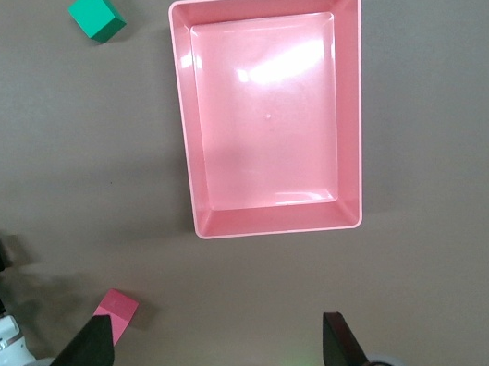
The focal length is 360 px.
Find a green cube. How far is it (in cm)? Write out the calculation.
Position in the image: (97, 15)
Edges: (81, 28), (112, 4)
Span in the image = √((112 − 81)² + (28 − 4)²) = 39 px
True span ≈ 5.5 cm
Distance = focal length × true span / span in the image = 360 × 5.5 / 39 = 50.8 cm
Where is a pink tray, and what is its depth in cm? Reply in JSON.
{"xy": [267, 113], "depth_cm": 57.1}
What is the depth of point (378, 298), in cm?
65.0
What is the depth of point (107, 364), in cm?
14.3
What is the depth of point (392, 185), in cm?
59.5
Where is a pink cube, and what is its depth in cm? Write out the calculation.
Position in the image: (116, 312)
Edges: (99, 305), (128, 324)
Span in the image = √((128 − 99)² + (324 − 305)²) = 35 px
True span ≈ 5.9 cm
Distance = focal length × true span / span in the image = 360 × 5.9 / 35 = 60.7 cm
